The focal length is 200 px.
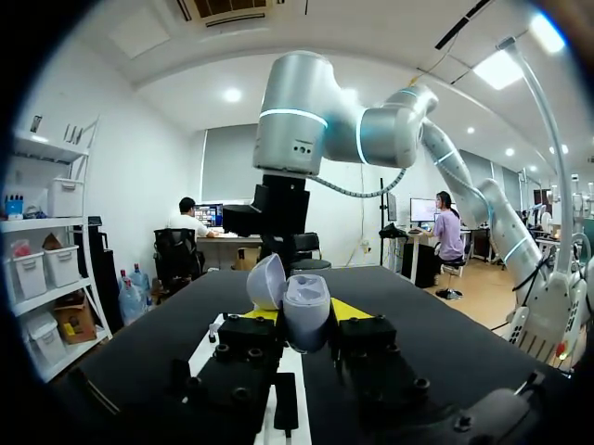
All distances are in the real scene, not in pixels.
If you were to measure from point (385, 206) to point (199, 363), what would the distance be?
2.522 meters

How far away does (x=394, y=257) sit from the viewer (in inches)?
107.07

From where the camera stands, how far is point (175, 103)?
1.734 metres

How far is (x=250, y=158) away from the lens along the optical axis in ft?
9.370

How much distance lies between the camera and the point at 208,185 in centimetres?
283.3

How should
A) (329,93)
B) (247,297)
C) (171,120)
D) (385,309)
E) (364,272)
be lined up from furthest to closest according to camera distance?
(171,120) → (364,272) → (247,297) → (385,309) → (329,93)

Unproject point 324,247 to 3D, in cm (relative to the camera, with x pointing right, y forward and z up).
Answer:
(28.2, 299.2, -32.2)

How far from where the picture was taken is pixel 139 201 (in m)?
1.668

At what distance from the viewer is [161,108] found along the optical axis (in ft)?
5.650

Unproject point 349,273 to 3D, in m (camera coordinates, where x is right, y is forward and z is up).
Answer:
(0.151, 0.659, -0.164)

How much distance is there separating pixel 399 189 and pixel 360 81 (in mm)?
1882

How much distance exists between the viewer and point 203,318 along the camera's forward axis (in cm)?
32.6

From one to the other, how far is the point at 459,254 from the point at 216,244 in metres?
3.294

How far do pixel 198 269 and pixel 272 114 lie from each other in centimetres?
194.5

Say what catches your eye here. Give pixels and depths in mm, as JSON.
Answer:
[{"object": "case", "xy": [306, 310], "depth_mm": 91}]

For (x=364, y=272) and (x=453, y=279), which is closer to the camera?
(x=364, y=272)

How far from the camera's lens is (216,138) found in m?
2.806

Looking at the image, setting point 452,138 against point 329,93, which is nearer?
point 329,93
